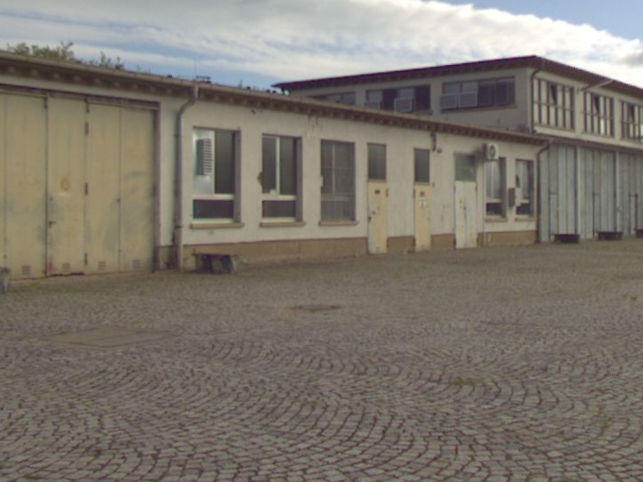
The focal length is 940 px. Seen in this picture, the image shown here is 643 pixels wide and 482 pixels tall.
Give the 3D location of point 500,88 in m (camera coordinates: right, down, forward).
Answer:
(7.30, -6.04, 37.83)

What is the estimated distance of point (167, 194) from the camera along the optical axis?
2113 cm

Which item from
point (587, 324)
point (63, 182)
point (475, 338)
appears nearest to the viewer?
point (475, 338)

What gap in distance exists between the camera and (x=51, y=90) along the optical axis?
61.0 feet

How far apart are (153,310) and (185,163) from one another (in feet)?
27.7

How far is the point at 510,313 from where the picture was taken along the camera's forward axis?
13.2 meters

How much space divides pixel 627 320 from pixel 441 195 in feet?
63.4

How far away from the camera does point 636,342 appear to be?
9.88 meters

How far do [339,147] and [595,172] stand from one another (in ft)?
68.3

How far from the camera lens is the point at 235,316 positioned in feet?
42.6

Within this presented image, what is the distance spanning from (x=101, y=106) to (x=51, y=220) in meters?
2.62

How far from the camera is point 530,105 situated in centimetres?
3748

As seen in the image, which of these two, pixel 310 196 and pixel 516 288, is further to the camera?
pixel 310 196

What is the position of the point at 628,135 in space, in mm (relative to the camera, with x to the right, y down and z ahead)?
(15553, -5201, 47232)

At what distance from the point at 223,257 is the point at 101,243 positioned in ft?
8.39

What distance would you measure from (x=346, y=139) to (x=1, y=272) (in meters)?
12.9

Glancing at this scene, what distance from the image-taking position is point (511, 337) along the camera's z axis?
34.5ft

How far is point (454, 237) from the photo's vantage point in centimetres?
3175

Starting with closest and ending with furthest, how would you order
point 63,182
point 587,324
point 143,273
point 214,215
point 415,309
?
point 587,324, point 415,309, point 63,182, point 143,273, point 214,215

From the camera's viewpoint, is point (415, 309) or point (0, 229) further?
point (0, 229)

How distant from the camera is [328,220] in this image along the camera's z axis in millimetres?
26139

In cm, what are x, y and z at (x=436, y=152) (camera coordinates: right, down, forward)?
(377, -285, 3069)

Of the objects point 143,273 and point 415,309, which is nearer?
point 415,309
